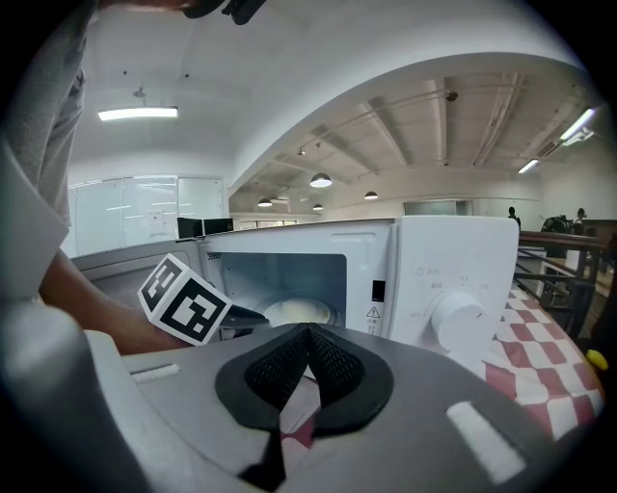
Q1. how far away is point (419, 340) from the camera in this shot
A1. ~0.09 m

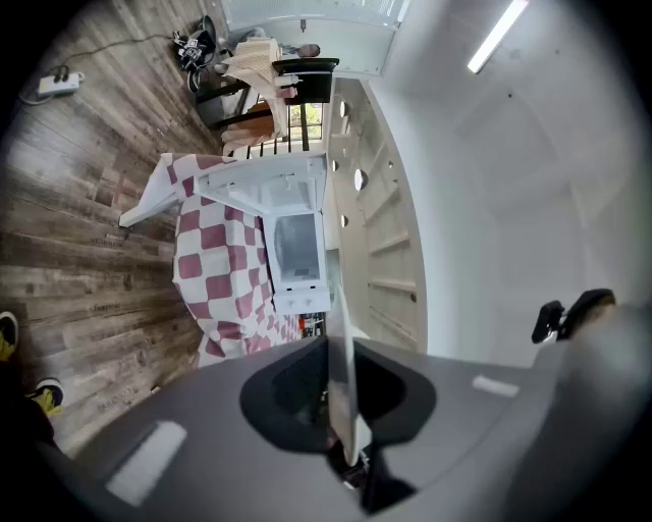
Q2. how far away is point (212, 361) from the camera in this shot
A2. ~0.38 m

